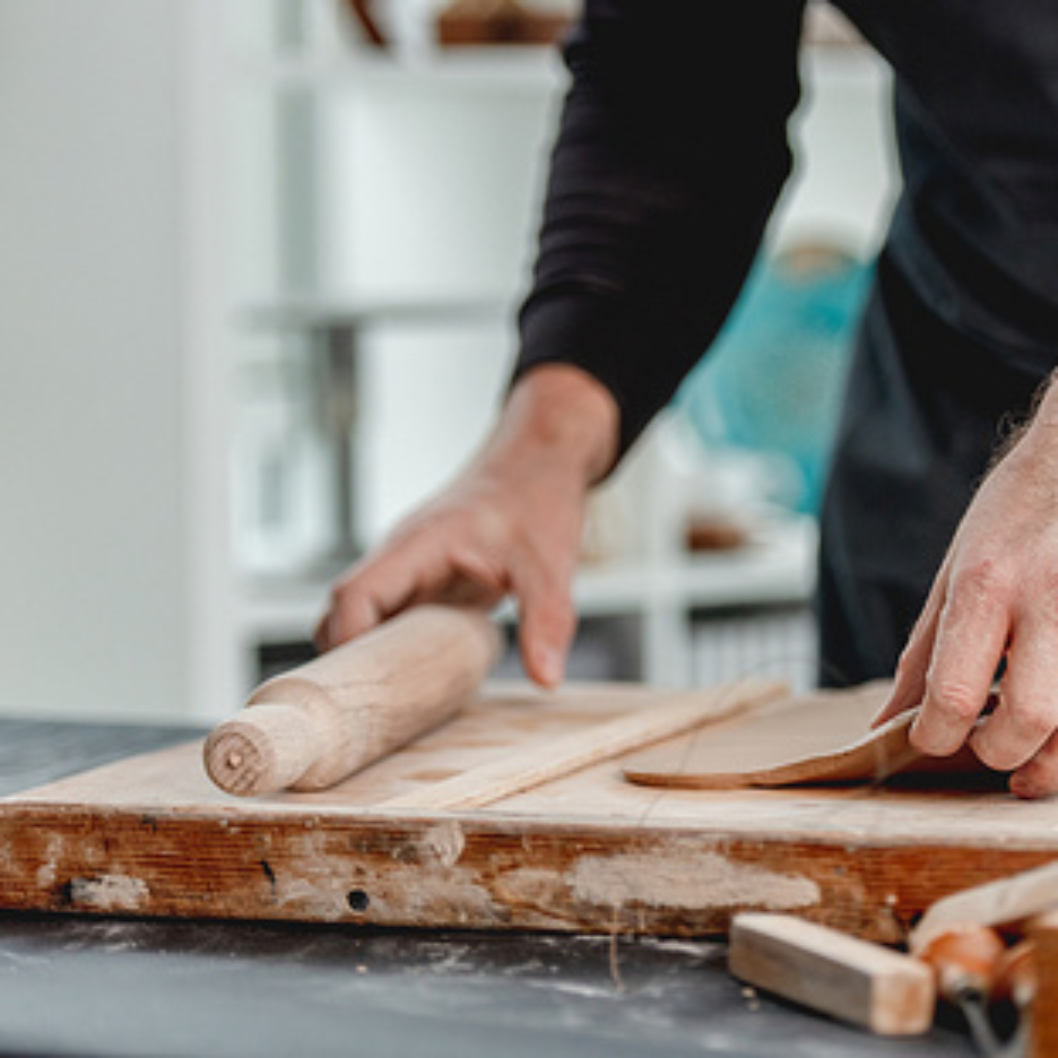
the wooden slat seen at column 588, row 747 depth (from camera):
1.4 meters
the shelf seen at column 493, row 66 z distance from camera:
2.8 meters
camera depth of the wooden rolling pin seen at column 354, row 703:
1.4 meters
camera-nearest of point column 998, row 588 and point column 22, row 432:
point column 998, row 588
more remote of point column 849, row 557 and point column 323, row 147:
point column 323, row 147
